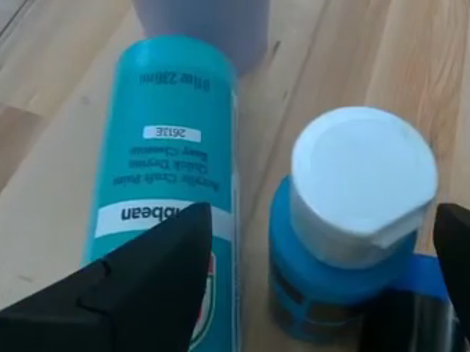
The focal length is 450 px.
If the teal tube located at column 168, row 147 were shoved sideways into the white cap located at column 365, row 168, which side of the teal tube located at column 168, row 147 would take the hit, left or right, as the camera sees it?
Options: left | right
right
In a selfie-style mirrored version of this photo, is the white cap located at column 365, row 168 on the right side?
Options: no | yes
no
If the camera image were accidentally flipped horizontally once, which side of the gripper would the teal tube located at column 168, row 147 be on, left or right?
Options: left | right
right
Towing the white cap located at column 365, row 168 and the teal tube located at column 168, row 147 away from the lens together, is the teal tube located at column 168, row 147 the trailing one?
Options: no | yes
no
